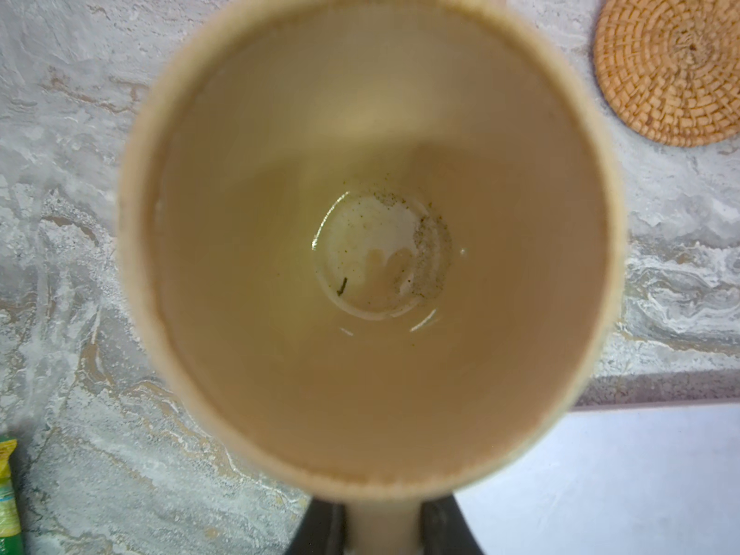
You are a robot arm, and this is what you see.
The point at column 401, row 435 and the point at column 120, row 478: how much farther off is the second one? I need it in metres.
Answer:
0.140 m
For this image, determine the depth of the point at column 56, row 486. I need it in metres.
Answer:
0.208 m
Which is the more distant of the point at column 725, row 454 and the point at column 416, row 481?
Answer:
the point at column 725, row 454
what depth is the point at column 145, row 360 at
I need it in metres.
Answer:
0.201 m
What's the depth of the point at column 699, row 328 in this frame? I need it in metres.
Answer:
0.174 m
